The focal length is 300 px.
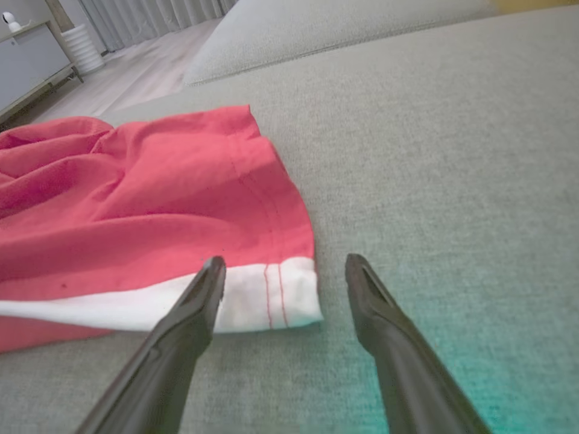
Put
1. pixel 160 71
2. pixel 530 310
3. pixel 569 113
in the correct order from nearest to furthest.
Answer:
1. pixel 530 310
2. pixel 569 113
3. pixel 160 71

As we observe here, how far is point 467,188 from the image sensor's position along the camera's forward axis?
130 millimetres

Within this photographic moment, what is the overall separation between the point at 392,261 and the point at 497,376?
4.8cm

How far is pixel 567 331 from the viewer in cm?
8.6

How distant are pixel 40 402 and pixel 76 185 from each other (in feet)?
0.386

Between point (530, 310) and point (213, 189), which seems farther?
point (213, 189)

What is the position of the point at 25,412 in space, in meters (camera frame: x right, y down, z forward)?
(-0.105, 0.078, 0.105)

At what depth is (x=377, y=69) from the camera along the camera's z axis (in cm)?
23.6

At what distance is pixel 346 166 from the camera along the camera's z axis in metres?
0.156

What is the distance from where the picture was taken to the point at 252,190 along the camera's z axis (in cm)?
13.3

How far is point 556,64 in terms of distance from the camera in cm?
18.9

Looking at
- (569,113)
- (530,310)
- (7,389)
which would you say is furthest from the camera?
(569,113)

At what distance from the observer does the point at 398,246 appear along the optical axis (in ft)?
0.386

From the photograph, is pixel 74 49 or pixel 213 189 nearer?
pixel 213 189

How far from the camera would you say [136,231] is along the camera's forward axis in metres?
0.133

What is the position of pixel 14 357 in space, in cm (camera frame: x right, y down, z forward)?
(-12.6, 6.4, 12.3)

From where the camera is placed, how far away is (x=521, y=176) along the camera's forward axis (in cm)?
12.9

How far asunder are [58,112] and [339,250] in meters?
2.618

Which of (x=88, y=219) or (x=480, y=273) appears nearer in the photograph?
(x=480, y=273)

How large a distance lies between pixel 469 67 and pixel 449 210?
14.0 centimetres

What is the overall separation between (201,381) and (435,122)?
0.556 ft

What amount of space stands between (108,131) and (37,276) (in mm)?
107

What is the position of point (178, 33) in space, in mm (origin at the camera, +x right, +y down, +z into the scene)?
(-1125, -1862, 3104)
